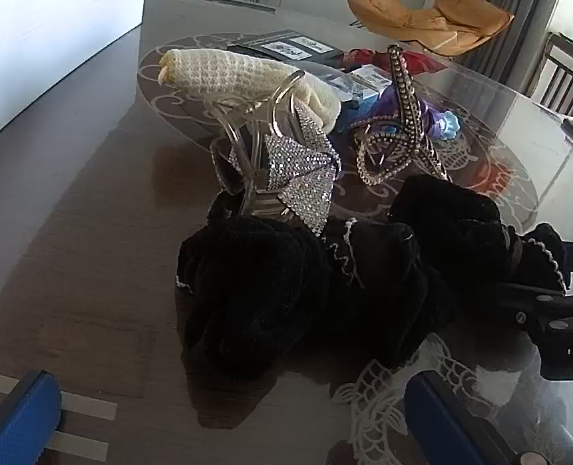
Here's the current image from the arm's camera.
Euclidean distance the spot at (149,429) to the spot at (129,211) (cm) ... 9.2
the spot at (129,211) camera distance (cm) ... 15.9
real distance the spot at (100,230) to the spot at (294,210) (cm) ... 7.7
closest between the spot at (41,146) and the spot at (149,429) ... spot at (149,429)
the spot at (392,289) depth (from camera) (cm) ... 12.4
